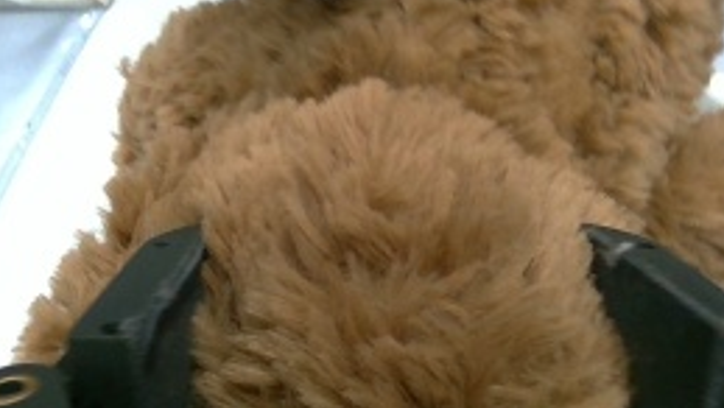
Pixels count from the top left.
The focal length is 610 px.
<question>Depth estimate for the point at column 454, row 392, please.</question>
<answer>about 75 millimeters</answer>
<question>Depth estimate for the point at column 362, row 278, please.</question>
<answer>about 83 millimeters</answer>
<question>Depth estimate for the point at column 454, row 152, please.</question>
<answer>about 96 millimeters</answer>
